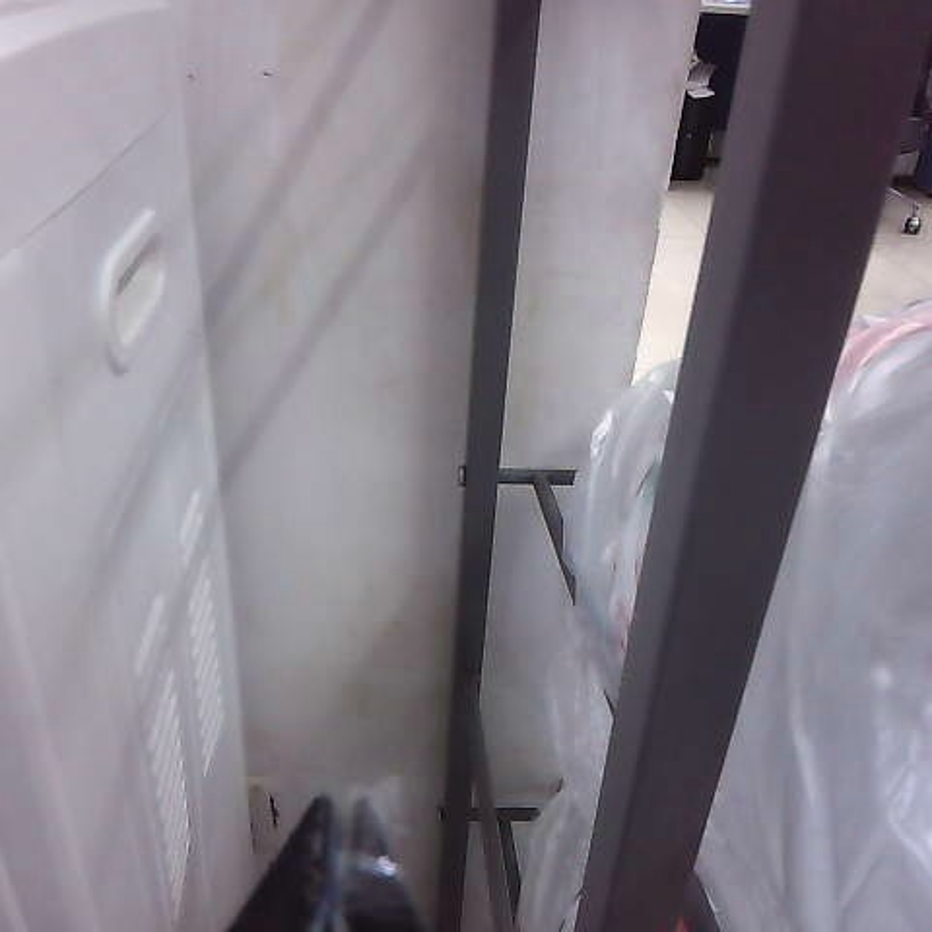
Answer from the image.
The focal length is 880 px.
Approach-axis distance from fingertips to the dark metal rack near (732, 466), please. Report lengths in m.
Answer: Roughly 0.072 metres
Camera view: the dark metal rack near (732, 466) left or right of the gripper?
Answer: Right
